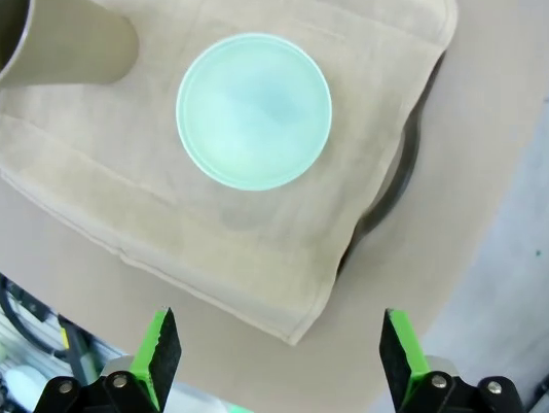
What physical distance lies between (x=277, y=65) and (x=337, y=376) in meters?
0.314

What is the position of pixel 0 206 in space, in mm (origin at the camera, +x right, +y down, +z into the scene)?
(-340, -2, 377)

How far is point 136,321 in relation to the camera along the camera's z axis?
0.385 meters

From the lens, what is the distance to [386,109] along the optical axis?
0.294 meters

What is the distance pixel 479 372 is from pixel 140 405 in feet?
5.559

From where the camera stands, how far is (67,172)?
1.128 feet

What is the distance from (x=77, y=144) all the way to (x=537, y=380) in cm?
195.7

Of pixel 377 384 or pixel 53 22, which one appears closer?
pixel 53 22

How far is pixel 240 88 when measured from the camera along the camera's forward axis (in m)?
0.266

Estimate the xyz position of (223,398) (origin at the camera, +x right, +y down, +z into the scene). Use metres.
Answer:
(-0.059, 0.223, 0.395)

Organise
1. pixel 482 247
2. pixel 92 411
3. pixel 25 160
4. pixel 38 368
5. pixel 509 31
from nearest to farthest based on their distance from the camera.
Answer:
pixel 92 411
pixel 509 31
pixel 25 160
pixel 38 368
pixel 482 247

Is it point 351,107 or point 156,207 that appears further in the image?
point 156,207

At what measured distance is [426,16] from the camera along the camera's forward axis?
0.263 m

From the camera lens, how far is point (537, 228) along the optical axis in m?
1.179

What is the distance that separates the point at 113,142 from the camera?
33.7 centimetres

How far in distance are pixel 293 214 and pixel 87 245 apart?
0.227m

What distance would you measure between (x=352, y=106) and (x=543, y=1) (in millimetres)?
237

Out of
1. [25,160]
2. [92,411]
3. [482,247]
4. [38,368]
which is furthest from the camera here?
[482,247]

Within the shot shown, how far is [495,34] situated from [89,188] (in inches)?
16.37

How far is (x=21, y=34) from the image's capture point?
0.236m

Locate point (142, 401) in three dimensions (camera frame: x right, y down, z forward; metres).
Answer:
(-0.034, 0.050, 0.083)

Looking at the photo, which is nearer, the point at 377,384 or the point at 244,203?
the point at 244,203

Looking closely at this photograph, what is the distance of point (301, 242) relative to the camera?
326 millimetres
